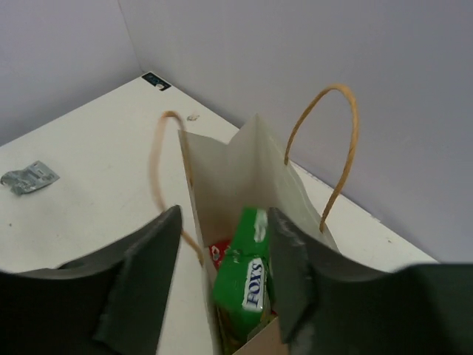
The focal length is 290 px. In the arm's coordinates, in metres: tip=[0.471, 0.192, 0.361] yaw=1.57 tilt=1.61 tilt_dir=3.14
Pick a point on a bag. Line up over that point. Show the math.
Bag: at (247, 171)
Spot straight below the gripper: (239, 354)
Error right in the picture ≈ 0.014 m
Error up in the picture ≈ 0.157 m
Picture right, in the arm's axes = (cos(yaw), sin(yaw)) = (cos(1.57), sin(1.57)) = (0.001, 1.000)
Picture up, in the arm's axes = (-sin(yaw), cos(yaw)) = (-1.000, 0.001)
Move = error right × picture right + error up × picture up = 0.014 × (0.001, 1.000) + 0.157 × (-1.000, 0.001) = (-0.157, 0.014) m
New position = tip + move = (0.471, 0.192) + (-0.157, 0.014) = (0.314, 0.206) m
Length of the move = √((-0.157)² + 0.014²) = 0.158 m
Lined up already (within 0.02 m)? 0.158 ≥ 0.02, so no
